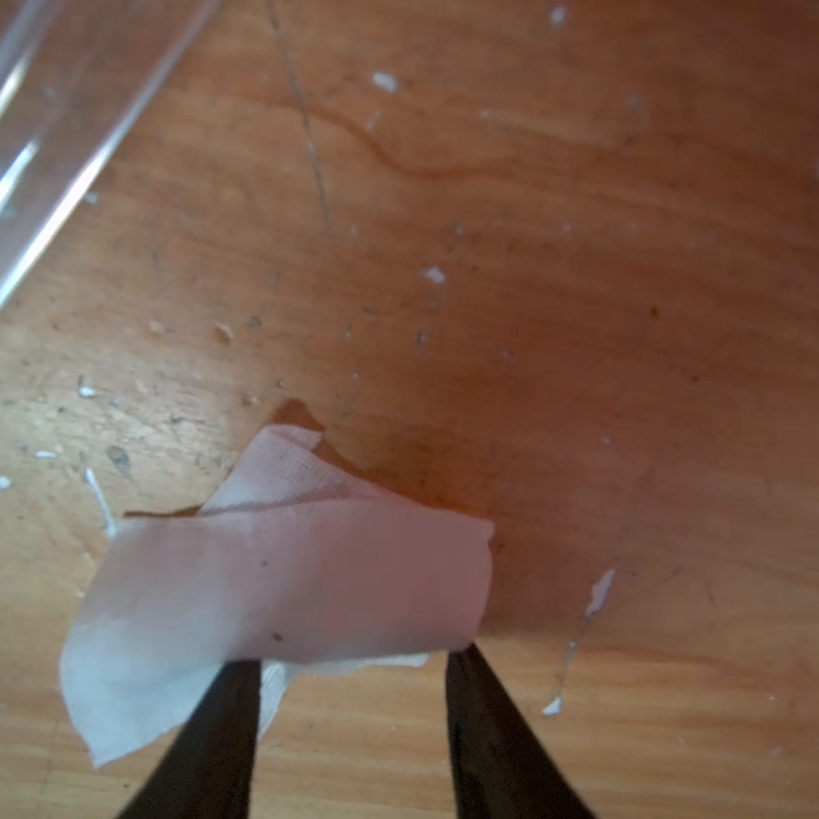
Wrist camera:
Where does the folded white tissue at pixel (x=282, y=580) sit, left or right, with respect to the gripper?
left
